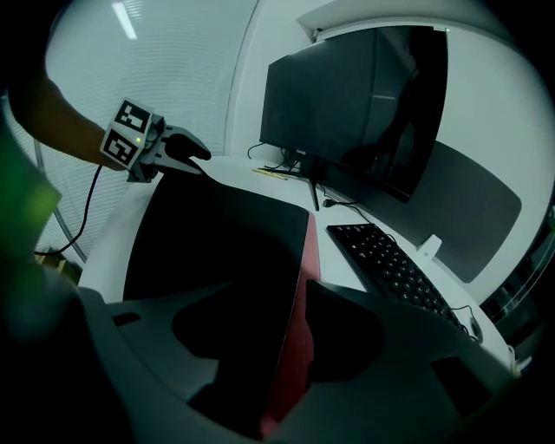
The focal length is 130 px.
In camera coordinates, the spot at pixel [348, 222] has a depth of 11 inches.
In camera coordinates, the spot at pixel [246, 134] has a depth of 27 inches.
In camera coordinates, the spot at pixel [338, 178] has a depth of 16 inches.
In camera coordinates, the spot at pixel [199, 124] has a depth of 20 inches.
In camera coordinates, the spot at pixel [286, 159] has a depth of 24 inches.
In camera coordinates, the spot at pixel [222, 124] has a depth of 23 inches.
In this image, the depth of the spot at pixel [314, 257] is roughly 7 inches.
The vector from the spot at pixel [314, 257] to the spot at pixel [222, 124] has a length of 30 inches.
